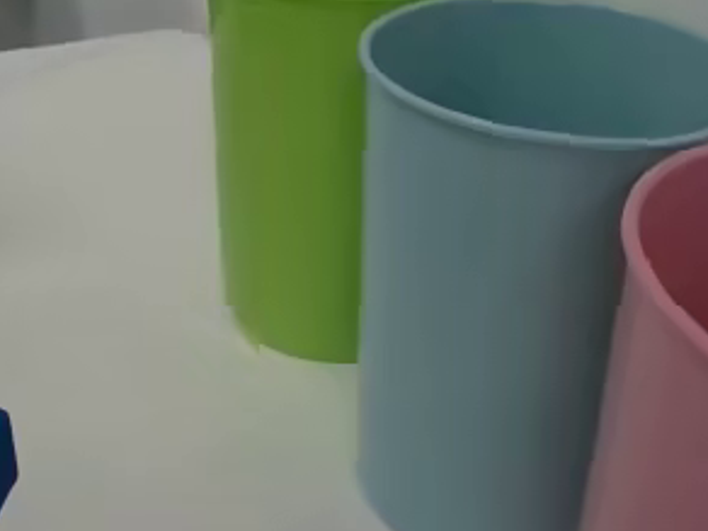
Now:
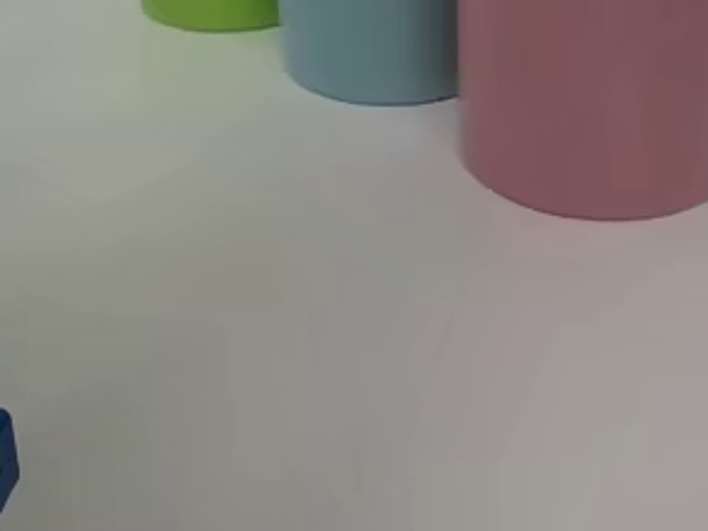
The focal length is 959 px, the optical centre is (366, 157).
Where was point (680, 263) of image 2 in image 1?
out of view
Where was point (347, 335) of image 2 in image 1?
out of view
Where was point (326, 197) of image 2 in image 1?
out of view
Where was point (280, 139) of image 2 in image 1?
out of view
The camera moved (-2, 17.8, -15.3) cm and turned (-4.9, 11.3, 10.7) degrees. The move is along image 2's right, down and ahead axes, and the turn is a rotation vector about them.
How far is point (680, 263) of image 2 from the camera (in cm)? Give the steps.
In image 1: out of view, so can't triangulate
Depth ≈ 45.4 cm
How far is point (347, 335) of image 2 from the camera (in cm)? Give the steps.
In image 1: out of view, so can't triangulate
Depth ≈ 41.7 cm
